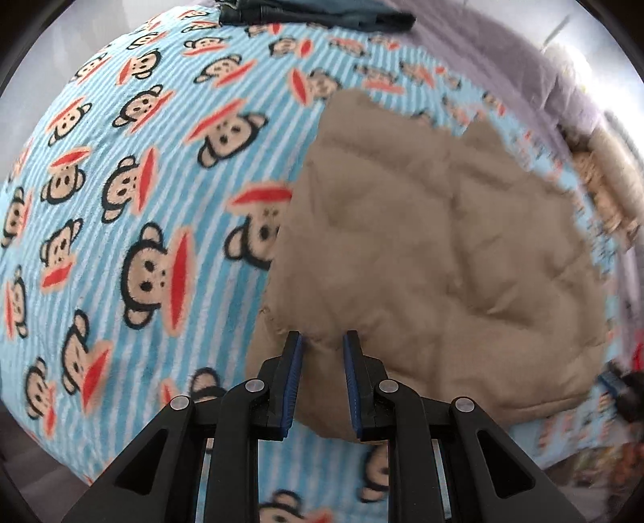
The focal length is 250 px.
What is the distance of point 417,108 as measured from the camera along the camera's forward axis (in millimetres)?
270

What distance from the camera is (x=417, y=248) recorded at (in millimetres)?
135

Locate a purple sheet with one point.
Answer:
[502,44]

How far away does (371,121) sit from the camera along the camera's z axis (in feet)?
0.481

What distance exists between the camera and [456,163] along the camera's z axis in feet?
0.532

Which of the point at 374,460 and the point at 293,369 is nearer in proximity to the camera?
the point at 293,369

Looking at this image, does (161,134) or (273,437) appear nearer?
(273,437)

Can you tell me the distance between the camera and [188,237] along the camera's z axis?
0.174 m

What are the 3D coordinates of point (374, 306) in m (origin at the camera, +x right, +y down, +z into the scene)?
(0.026, 0.017, 0.126)

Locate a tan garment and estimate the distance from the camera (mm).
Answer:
[435, 250], 137 mm

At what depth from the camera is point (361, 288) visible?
0.126 metres

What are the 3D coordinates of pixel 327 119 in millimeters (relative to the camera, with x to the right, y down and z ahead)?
(2, -103, 143)

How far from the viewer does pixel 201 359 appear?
6.21 inches

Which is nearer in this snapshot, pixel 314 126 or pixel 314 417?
pixel 314 417

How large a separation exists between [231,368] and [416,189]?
176 mm

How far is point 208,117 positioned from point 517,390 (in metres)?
0.356

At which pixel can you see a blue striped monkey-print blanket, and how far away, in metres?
(141, 181), 0.173 metres

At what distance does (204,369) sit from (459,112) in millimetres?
482

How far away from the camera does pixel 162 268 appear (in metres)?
0.164

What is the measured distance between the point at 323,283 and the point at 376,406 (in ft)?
0.225

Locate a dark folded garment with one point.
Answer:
[322, 14]
